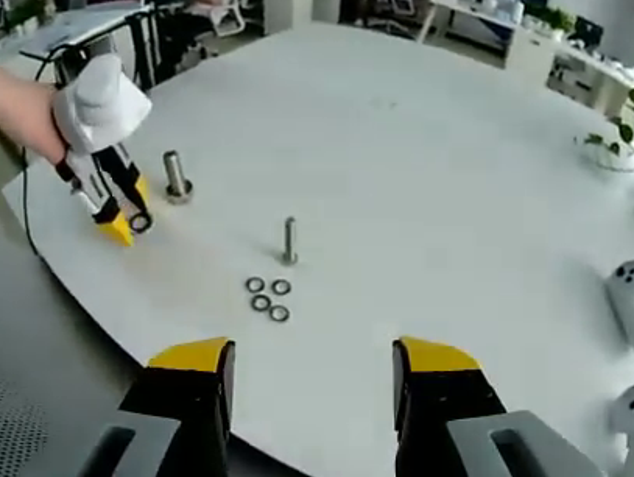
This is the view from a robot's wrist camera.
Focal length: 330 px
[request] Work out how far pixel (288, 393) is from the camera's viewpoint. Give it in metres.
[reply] 0.249
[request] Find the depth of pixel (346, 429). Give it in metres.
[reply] 0.232
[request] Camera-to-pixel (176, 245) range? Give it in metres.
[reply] 0.339
